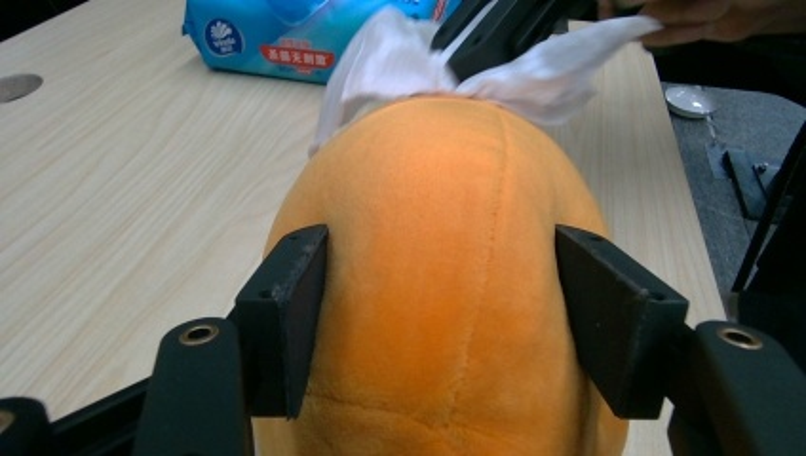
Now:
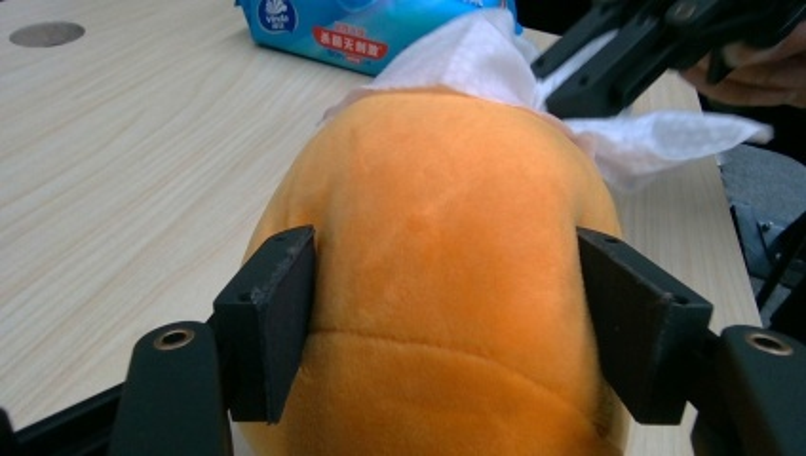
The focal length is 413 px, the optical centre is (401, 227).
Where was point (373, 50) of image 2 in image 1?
[321, 60]
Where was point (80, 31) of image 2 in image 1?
[39, 81]
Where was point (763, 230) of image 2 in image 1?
[759, 172]
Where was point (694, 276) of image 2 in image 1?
[649, 241]
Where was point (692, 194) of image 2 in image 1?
[647, 159]
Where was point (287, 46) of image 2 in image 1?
[239, 67]
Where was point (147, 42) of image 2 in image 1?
[104, 83]
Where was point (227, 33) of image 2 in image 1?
[180, 62]
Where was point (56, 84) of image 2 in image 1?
[19, 138]
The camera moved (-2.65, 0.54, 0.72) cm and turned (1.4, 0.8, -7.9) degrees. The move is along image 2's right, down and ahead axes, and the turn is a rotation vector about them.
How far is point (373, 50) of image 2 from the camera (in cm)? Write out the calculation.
Match in image 1: (321, 60)
Lens distortion: small
Without the rotation = (321, 60) rotated by (-1.4, -0.8, 7.9) degrees = (339, 62)
Disparity in x = 339 - 373 = -34 px
Pixels from centre = 339 - 401 = -62 px
Depth = (focal length * move right - pixels from centre * move ahead) / disparity = (413 * (-2.65) - (-62) * 0.72) / (-34) = (-1094.45 - (-44.64)) / (-34) = -1049.81 / (-34) = 30.9 cm
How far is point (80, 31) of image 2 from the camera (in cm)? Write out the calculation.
Match in image 1: (39, 81)
Lens distortion: small
Without the rotation = (39, 81) rotated by (-1.4, -0.8, 7.9) degrees = (55, 42)
Disparity in x = 55 - 80 = -25 px
Pixels from centre = 55 - 401 = -346 px
Depth = (focal length * move right - pixels from centre * move ahead) / disparity = (413 * (-2.65) - (-346) * 0.72) / (-25) = (-1094.45 - (-249.12)) / (-25) = -845.33 / (-25) = 33.8 cm
